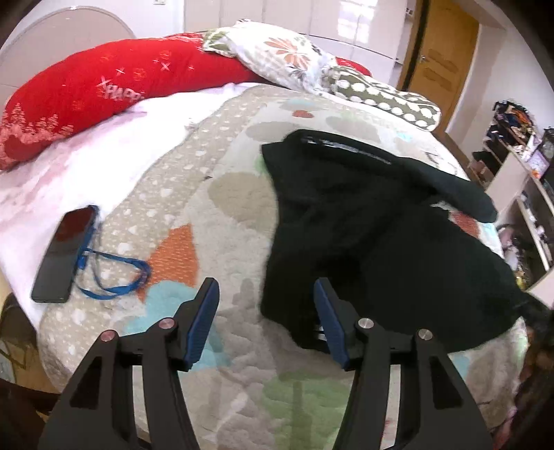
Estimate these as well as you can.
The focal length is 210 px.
Question: Which is nearer to the camera, would you say: the bed cover at pixel (194, 221) or the spot at (151, 108)?
Answer: the bed cover at pixel (194, 221)

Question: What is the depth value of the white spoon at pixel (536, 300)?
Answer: I can't find the white spoon in this picture.

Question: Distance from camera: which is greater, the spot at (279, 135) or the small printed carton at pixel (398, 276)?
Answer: I'd need a view that shows the small printed carton, and this one doesn't.

